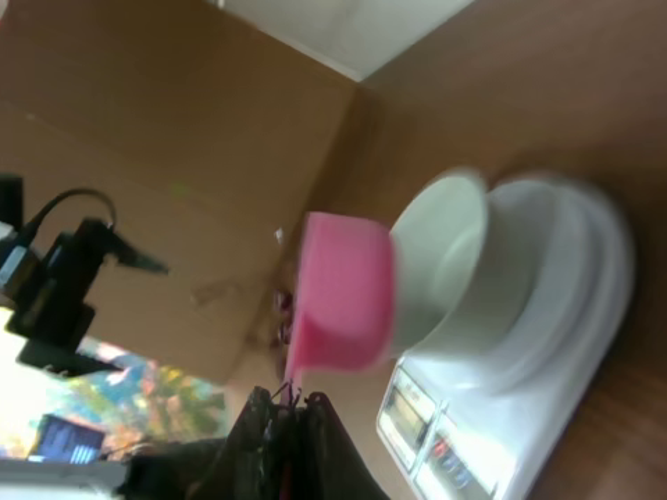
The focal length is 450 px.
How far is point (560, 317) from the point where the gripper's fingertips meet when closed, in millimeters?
185

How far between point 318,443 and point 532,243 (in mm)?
230

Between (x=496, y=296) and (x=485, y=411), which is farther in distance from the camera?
(x=485, y=411)

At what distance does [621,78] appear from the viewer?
1.037 feet

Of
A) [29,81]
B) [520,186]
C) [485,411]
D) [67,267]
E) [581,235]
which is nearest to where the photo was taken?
[581,235]

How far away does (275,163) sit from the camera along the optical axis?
1038 mm

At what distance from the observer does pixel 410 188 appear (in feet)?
1.839

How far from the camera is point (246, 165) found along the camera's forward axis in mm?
1023

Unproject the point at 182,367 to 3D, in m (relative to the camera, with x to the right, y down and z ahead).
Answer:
(-0.360, 0.280, 1.049)

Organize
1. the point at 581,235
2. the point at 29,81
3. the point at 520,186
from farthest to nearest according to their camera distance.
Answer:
1. the point at 29,81
2. the point at 520,186
3. the point at 581,235

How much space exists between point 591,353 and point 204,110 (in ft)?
3.066

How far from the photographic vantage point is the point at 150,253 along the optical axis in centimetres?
99.1

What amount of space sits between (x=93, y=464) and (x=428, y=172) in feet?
1.744

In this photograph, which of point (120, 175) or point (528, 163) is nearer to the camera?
point (528, 163)

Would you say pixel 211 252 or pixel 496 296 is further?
pixel 211 252

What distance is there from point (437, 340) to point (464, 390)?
69mm

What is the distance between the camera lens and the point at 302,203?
1.064 m

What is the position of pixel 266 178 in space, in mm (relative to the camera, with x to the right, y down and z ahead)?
(-157, -166, 1037)

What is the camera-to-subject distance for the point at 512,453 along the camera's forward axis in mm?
244

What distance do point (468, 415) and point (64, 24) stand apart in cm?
106.2

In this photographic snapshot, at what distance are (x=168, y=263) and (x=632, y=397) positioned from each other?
3.077 feet

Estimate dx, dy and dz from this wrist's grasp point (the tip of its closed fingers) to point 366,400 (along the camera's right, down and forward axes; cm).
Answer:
(4.0, 11.6, 35.9)

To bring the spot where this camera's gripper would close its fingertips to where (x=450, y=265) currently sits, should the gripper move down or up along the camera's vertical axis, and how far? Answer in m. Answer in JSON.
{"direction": "up", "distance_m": 0.023}

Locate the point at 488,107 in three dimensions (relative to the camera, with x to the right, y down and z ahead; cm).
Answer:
(15.6, -14.4, 46.9)

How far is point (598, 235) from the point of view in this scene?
0.246 meters

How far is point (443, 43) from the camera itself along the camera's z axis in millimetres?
661

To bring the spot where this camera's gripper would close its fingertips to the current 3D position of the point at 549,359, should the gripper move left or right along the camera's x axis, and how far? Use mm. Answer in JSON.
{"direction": "right", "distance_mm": 119}
